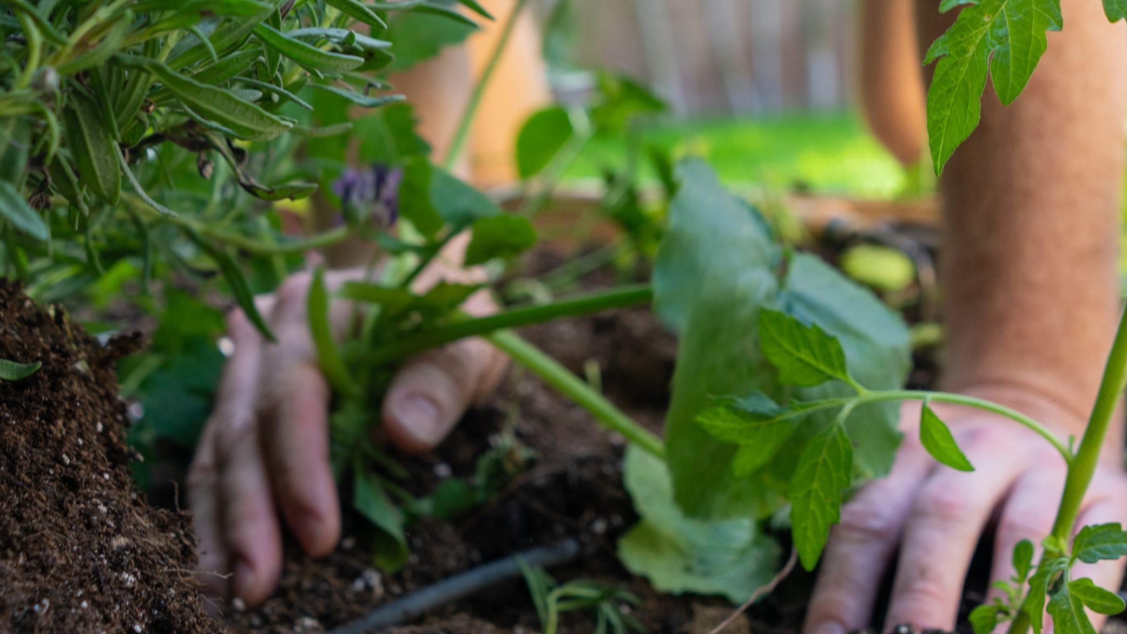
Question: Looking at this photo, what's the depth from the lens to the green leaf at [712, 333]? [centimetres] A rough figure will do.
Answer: 61 cm

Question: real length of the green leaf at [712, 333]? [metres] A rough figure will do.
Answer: 0.15 m

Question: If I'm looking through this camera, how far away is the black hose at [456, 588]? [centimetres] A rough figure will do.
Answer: 64 cm

